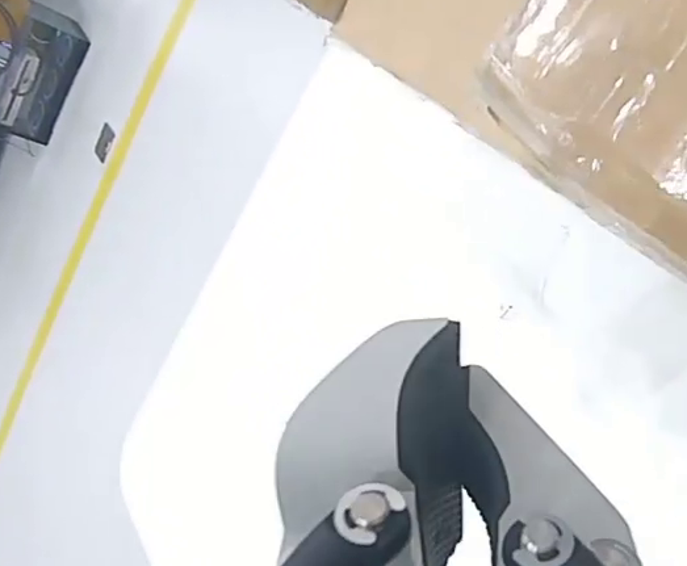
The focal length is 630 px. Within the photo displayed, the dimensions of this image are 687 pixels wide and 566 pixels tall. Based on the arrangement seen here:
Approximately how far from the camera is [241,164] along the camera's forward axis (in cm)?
176.5

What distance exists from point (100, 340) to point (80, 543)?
647 mm

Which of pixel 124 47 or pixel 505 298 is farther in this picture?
pixel 124 47

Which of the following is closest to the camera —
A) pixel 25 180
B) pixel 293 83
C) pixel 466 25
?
pixel 466 25

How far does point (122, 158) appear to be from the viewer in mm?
2299

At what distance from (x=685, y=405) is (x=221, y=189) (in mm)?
1645

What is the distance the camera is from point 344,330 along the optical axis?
45.3 cm

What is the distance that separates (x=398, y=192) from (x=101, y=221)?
2.077 meters

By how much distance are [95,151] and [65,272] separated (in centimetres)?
44.6

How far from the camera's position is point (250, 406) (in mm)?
514

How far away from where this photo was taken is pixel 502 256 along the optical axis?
0.368m

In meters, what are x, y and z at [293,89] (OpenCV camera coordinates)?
(-0.116, -0.469, 1.661)

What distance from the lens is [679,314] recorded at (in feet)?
0.931

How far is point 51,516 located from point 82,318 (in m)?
0.684

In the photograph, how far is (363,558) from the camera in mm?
82

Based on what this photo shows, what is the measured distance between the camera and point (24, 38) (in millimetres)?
2648

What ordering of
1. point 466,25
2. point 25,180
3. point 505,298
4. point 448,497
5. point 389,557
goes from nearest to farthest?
point 389,557 → point 448,497 → point 466,25 → point 505,298 → point 25,180

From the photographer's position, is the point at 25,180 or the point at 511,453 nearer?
the point at 511,453

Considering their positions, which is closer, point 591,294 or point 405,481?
point 405,481

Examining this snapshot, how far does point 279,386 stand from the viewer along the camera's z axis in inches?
19.39

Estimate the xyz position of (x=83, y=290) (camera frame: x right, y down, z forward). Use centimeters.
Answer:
(-88.0, 3.5, 234.4)

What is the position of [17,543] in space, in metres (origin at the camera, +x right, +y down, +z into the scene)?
(-1.202, 0.957, 2.409)

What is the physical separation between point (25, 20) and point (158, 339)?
1460mm
